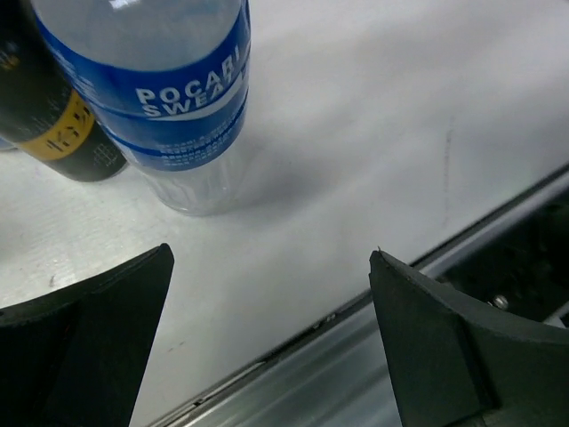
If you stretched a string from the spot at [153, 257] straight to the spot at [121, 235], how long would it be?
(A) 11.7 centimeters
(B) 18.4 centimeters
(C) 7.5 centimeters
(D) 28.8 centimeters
(A)
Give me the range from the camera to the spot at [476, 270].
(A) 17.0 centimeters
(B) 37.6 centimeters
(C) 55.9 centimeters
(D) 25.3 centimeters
(D)
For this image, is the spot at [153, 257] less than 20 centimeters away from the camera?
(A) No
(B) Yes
(B)
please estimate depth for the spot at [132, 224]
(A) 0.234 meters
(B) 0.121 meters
(A)
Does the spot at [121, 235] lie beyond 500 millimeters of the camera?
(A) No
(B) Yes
(A)
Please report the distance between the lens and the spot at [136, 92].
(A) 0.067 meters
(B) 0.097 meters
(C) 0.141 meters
(B)
